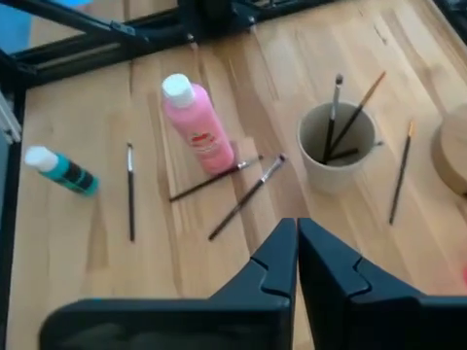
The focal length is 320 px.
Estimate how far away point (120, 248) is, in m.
0.41
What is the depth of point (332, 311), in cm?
6.6
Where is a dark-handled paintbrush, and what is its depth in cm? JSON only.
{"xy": [280, 159], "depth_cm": 44.1}
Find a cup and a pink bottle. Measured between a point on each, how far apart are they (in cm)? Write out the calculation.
Cup: at (330, 178), depth ≈ 34.3 cm
Pink bottle: at (188, 106), depth ≈ 31.9 cm
Gap in the image plane ≈ 16.5 cm
Depth gap = 34.3 - 31.9 = 2.4 cm
Straight-line distance = √(gap in the image plane² + depth gap²) = √(16.5² + 2.4²) = 16.7 cm
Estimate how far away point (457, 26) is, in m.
0.50
